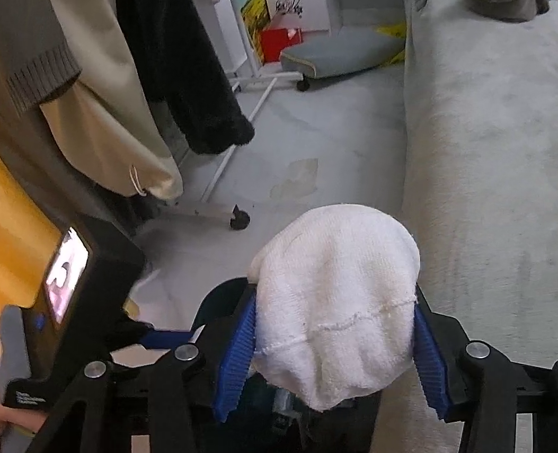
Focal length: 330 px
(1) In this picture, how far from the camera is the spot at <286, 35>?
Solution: 1286 mm
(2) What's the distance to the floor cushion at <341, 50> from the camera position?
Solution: 1105 mm
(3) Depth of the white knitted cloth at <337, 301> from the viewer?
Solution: 100 mm
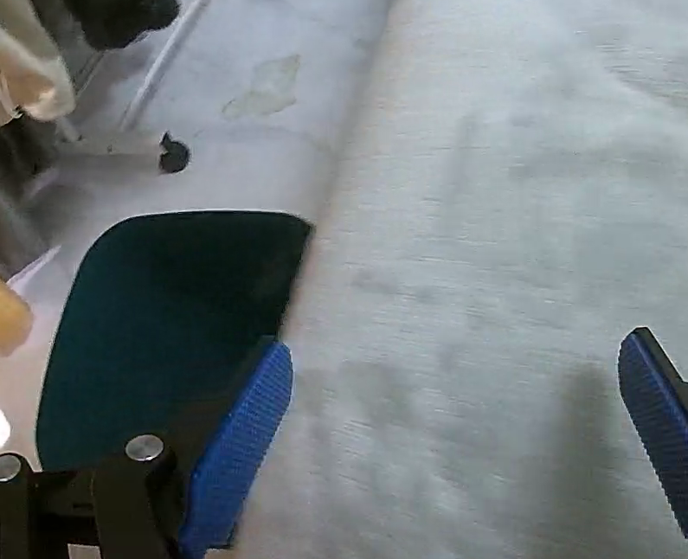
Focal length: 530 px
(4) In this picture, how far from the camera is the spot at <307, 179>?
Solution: 740 mm
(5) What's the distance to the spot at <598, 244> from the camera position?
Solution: 141 mm
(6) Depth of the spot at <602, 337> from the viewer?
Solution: 128 mm
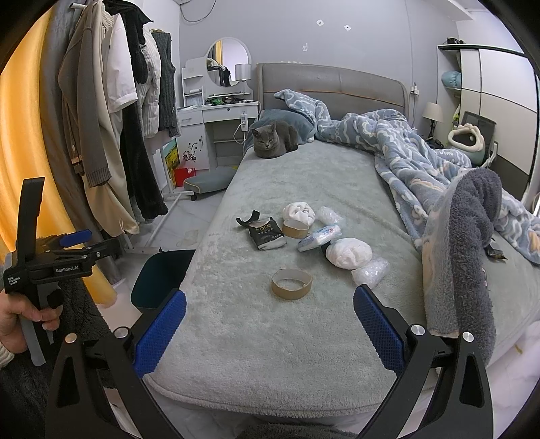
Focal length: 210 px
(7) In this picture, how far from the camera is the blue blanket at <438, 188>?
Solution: 376 mm
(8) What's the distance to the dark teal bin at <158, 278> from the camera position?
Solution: 614 mm
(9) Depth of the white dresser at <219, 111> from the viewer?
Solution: 1544 mm
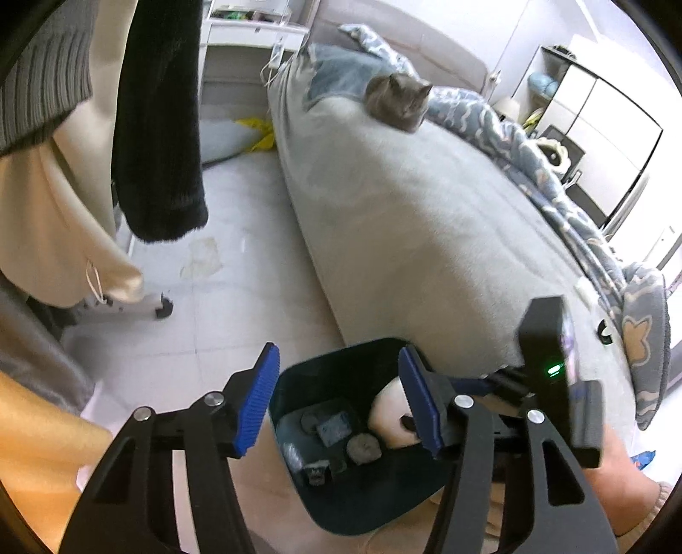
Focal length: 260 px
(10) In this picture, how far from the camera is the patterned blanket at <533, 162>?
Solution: 632 mm
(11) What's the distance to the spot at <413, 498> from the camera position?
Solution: 231 mm
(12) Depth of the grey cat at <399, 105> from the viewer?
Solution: 484 mm
